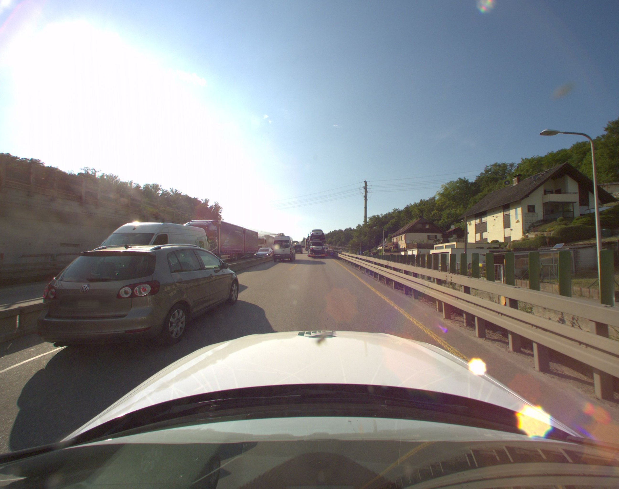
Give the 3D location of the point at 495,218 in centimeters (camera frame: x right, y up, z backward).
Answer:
(2855, 386, -3631)

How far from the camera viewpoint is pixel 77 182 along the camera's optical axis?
14.9 metres

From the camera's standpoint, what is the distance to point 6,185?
11.3 meters

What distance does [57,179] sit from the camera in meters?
13.6

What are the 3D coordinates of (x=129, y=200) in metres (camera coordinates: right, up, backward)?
(-15.10, 3.48, -18.99)

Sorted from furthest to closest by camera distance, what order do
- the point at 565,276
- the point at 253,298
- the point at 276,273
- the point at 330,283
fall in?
the point at 276,273, the point at 330,283, the point at 253,298, the point at 565,276

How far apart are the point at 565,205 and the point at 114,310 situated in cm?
4745

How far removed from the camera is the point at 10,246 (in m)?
12.5

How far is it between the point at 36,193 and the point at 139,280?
53.4ft

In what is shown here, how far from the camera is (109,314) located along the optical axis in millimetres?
2608

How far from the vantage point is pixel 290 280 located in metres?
10.3

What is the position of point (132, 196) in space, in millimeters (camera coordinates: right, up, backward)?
(-15169, 3824, -19360)

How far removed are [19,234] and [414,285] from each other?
20188 millimetres

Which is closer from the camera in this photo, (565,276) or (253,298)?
(565,276)

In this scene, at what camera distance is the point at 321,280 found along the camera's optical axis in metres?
10.3

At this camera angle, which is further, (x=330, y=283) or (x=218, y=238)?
(x=218, y=238)

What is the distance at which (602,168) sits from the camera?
2113 inches

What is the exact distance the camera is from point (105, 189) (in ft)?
55.2

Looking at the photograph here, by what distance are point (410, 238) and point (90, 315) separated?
61048mm

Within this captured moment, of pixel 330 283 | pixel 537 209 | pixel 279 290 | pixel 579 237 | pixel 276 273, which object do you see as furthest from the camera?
pixel 537 209

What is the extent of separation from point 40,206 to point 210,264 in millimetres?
15325

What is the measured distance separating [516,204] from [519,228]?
341 centimetres

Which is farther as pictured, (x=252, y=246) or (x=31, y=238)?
(x=252, y=246)
